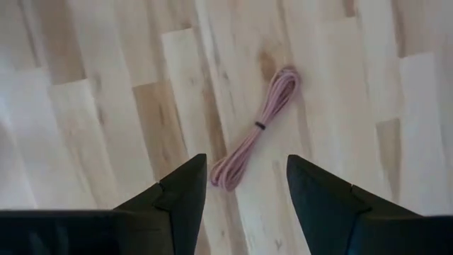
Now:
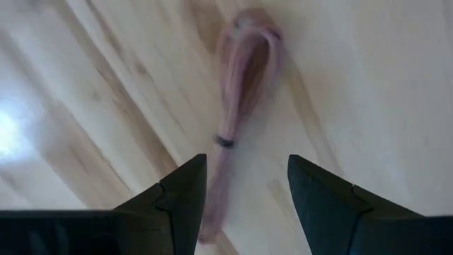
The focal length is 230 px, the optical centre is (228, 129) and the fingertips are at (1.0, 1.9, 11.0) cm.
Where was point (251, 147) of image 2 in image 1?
[271, 134]
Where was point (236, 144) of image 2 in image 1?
[264, 129]
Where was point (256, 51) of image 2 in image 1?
[287, 85]
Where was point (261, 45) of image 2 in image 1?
[291, 83]
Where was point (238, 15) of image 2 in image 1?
[283, 68]
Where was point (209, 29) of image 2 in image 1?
[267, 70]
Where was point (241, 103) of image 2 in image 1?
[274, 109]
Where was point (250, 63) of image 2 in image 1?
[284, 90]
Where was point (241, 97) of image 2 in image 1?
[275, 106]
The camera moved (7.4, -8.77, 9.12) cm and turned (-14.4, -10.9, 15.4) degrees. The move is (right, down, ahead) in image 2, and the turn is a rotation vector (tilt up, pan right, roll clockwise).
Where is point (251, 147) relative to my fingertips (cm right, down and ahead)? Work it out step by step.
Match in image 1: (271, 134)
Lens distortion: small
Without the rotation = (271, 134) rotated by (14.4, 10.9, -15.4) degrees = (312, 55)
Parallax in y = 55 - 147 = -92 px
Pixels from centre = 55 - 129 = -74 px
Depth = (focal length * move down - pixels from centre * move ahead) / parallax = (230 * (-8.77) - (-74) * 9.12) / (-92) = (-2017.1 - (-674.88)) / (-92) = -1342.22 / (-92) = 14.6 cm
Right of the camera = (x - centre x) * depth / focal length = (251 - 228) * 14.6 / 230 = 1.5 cm
Down from the camera = (y - centre y) * depth / focal length = (147 - 129) * 14.6 / 230 = 1.1 cm
Offset = (right, down, depth) - fingertips = (1.5, 1.1, 14.6) - (1.0, 1.9, 11.0) = (0.5, -0.8, 3.6) cm
Would closing now pinch that exact spot? no
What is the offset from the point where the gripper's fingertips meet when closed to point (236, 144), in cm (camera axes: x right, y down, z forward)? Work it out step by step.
Match in image 1: (264, 129)
Lens distortion: small
Without the rotation = (264, 129) rotated by (14.4, 10.9, -15.4) degrees = (303, 52)
Parallax in y = 52 - 144 = -92 px
Pixels from centre = 52 - 129 = -77 px
Depth = (focal length * move down - pixels from centre * move ahead) / parallax = (230 * (-8.77) - (-77) * 9.12) / (-92) = (-2017.1 - (-702.24)) / (-92) = -1314.86 / (-92) = 14.3 cm
Right of the camera = (x - centre x) * depth / focal length = (236 - 228) * 14.3 / 230 = 0.5 cm
Down from the camera = (y - centre y) * depth / focal length = (144 - 129) * 14.3 / 230 = 0.9 cm
Offset = (right, down, depth) - fingertips = (0.5, 0.9, 14.3) - (1.0, 1.9, 11.0) = (-0.5, -1.0, 3.3) cm
Would closing now pinch that exact spot? no
